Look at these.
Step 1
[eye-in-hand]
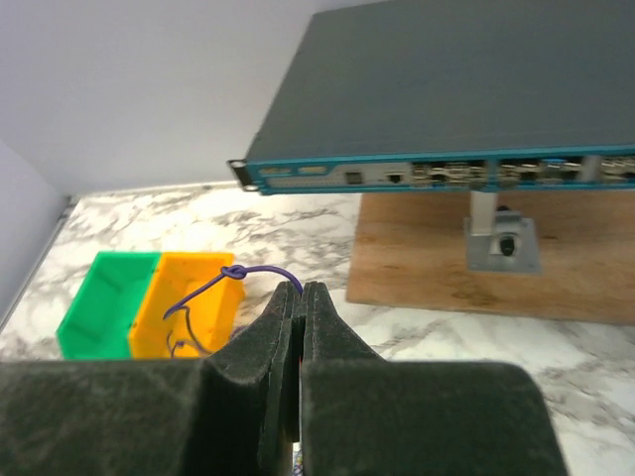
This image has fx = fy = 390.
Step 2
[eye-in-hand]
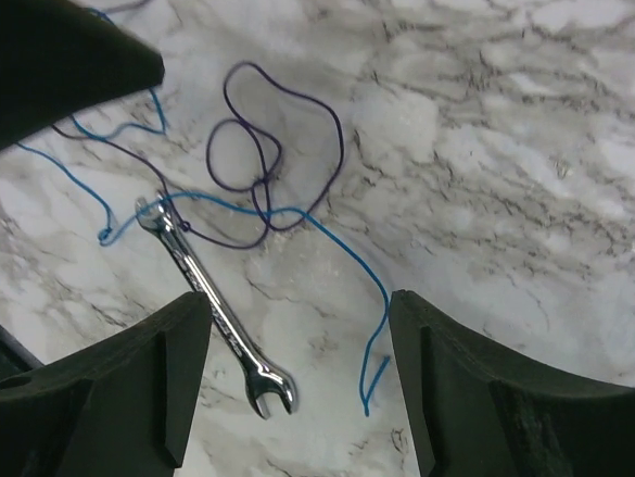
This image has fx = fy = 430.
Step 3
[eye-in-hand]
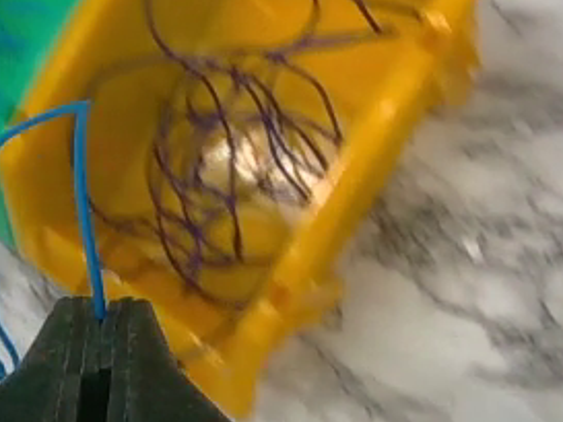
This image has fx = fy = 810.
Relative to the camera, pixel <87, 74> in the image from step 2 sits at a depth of 124mm.
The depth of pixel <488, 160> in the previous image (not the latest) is 190mm.
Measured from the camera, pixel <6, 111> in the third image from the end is 710mm away.
